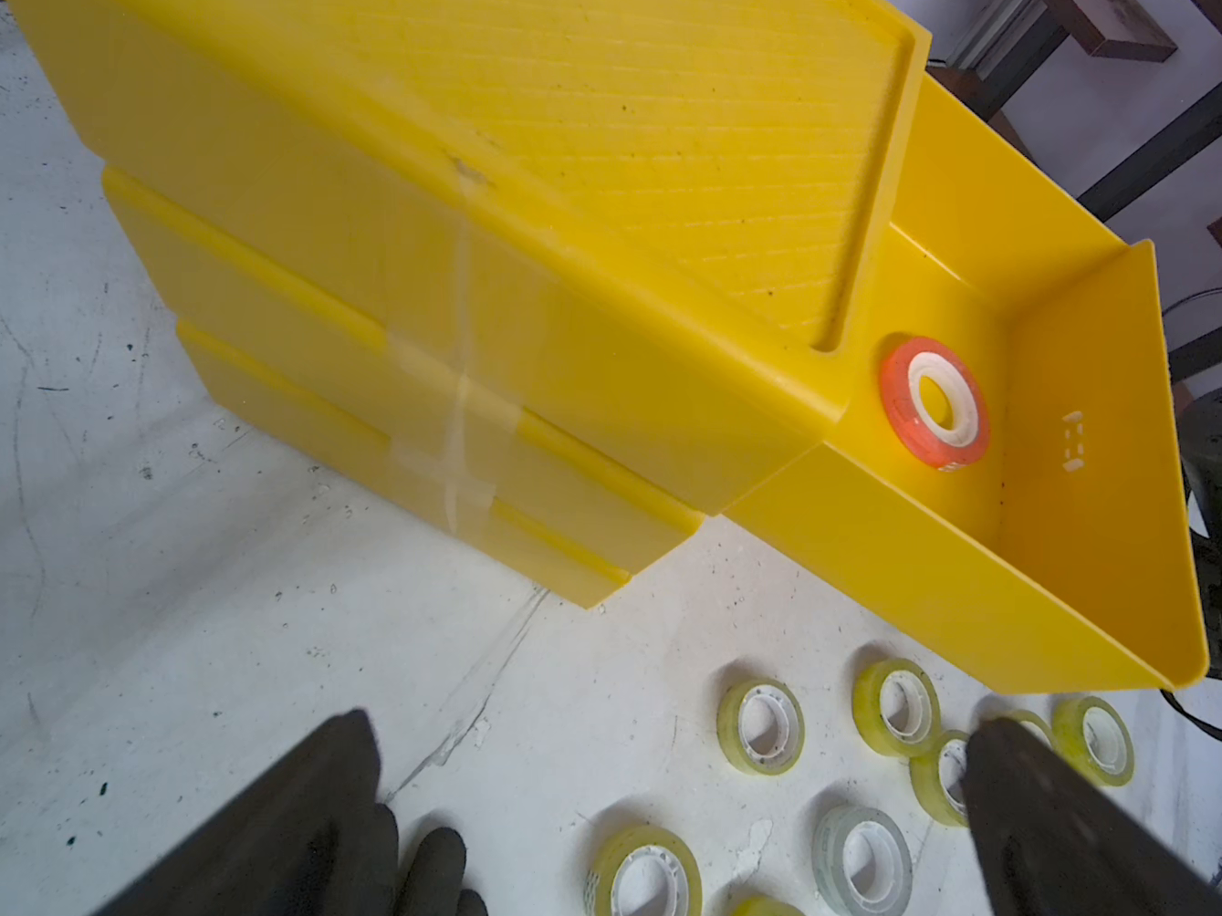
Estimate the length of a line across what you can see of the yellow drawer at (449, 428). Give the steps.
Actual size ≈ 19.2 cm
Opposite edges: (132, 241), (661, 554)
Size in pixels = √((661 - 132)² + (554 - 241)²) = 615 px
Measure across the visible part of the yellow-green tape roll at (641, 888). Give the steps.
Actual size ≈ 5.1 cm
Opposite edges: (584, 892), (701, 892)
Size in pixels = 701 - 584 = 117 px
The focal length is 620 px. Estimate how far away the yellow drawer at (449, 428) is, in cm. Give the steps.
Distance from the camera = focal length · actual size / size in pixels = 620 · 19.2 / 615 = 19.4 cm
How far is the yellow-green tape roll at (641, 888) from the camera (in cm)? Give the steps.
Distance from the camera = focal length · actual size / size in pixels = 620 · 5.1 / 117 = 27.0 cm
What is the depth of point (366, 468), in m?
0.274
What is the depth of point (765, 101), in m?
0.183
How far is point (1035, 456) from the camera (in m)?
0.257
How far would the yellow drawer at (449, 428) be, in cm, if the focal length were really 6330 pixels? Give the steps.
Distance from the camera = focal length · actual size / size in pixels = 6330 · 19.2 / 615 = 197.6 cm
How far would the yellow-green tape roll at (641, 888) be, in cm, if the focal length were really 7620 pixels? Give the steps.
Distance from the camera = focal length · actual size / size in pixels = 7620 · 5.1 / 117 = 332.2 cm
